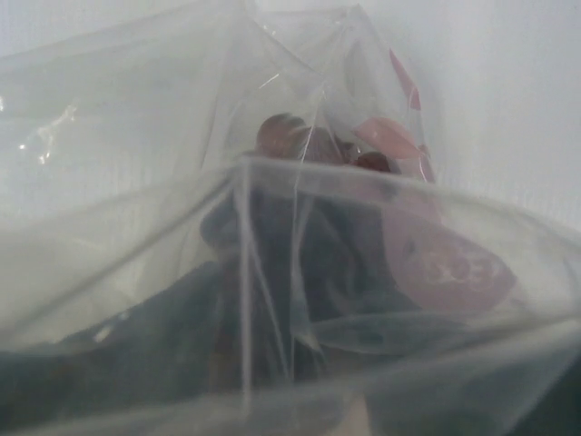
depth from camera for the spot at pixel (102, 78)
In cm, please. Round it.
The spot at pixel (102, 78) sits about 17 cm away.

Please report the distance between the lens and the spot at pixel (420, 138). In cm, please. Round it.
Around 16 cm.

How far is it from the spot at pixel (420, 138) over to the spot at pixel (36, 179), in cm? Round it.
It's about 19 cm.

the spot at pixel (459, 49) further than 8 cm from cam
Yes.

